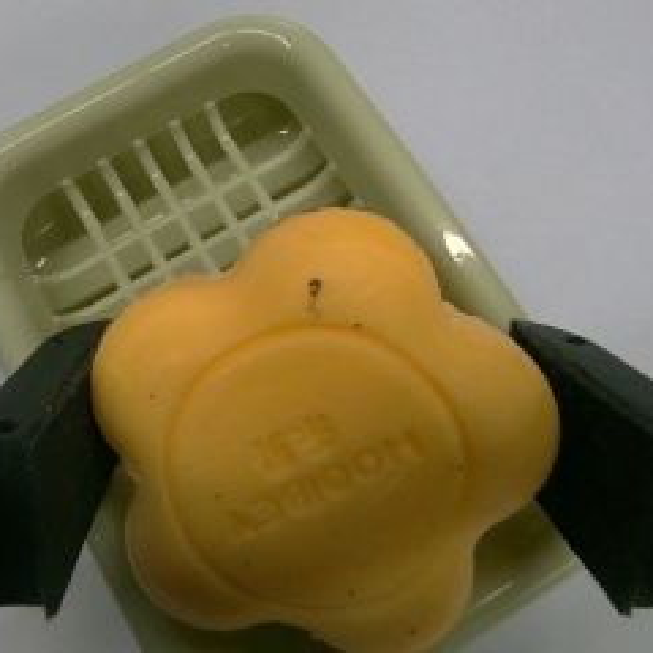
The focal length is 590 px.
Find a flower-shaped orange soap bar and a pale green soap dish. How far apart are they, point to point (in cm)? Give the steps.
Flower-shaped orange soap bar: pixel (325, 414), depth ≈ 6.6 cm
Pale green soap dish: pixel (121, 194), depth ≈ 12.8 cm
Difference in the image plane ≈ 5.3 cm
Depth difference = 12.8 - 6.6 = 6.2 cm
Straight-line distance = sqrt(difference in the image plane^2 + depth difference^2) = sqrt(5.3^2 + 6.2^2) = 8.2 cm
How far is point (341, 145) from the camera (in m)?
0.12
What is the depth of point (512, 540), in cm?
9.3
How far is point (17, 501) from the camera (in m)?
0.07
